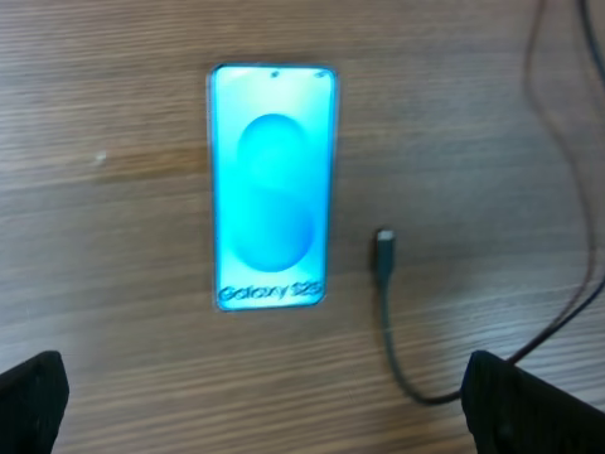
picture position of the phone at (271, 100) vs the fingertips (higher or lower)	higher
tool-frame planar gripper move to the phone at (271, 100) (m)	0.002 right / 0.036 up
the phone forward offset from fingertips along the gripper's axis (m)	0.165
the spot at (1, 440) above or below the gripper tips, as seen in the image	below
